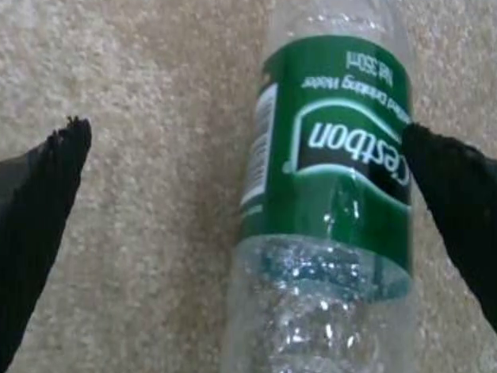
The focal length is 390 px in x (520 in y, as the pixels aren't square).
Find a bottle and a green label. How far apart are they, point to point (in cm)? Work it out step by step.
Bottle: at (320, 309), depth ≈ 10.7 cm
Green label: at (328, 172), depth ≈ 11.4 cm
Gap in the image plane ≈ 2.8 cm
Depth gap = 11.4 − 10.7 = 0.7 cm
Total distance = √(gap in the image plane² + depth gap²) = √(2.8² + 0.7²) = 2.9 cm
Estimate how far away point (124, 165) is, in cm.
16.7
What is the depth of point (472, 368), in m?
0.162
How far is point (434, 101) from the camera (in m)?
0.207
